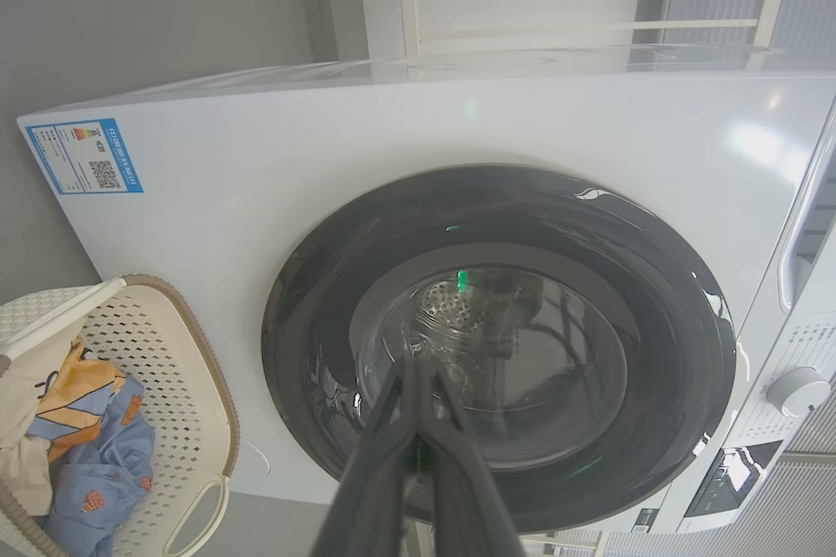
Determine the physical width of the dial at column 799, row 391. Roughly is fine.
Close to 5 centimeters.
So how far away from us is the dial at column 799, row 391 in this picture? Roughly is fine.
38 centimeters, roughly.
